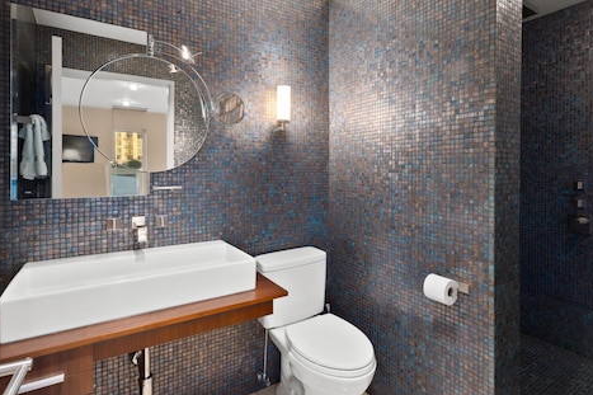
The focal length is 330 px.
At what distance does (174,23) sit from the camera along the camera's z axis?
1.78m

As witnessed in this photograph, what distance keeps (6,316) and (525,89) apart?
3.39 m

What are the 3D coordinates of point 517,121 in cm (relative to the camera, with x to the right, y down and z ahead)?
(104, -36, 146)

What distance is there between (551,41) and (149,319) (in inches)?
125

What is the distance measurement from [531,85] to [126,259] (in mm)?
3076

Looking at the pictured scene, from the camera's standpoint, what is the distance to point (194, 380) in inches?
76.3

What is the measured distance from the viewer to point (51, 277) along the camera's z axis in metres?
1.55

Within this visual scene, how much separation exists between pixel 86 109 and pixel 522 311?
11.2 feet

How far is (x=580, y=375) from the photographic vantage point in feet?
7.07

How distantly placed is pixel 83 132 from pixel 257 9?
1217 millimetres

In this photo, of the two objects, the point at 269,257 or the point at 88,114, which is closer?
the point at 88,114

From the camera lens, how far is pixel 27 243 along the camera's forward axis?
1552mm

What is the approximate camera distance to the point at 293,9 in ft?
6.97

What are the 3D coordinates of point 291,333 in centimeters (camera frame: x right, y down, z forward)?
(-2, 71, 178)

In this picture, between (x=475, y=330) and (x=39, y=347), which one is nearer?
(x=39, y=347)

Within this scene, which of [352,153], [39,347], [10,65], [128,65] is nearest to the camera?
[39,347]

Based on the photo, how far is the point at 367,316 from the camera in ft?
6.84

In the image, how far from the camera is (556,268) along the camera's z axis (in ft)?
7.99

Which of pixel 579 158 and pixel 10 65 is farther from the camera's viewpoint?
pixel 579 158

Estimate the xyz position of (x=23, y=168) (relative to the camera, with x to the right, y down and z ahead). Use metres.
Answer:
(-1.20, -0.14, 1.52)

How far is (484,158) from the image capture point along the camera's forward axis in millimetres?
1403

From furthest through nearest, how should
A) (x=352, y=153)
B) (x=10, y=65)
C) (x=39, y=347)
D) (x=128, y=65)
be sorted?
(x=352, y=153)
(x=128, y=65)
(x=10, y=65)
(x=39, y=347)

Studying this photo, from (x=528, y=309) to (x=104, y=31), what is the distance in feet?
11.4
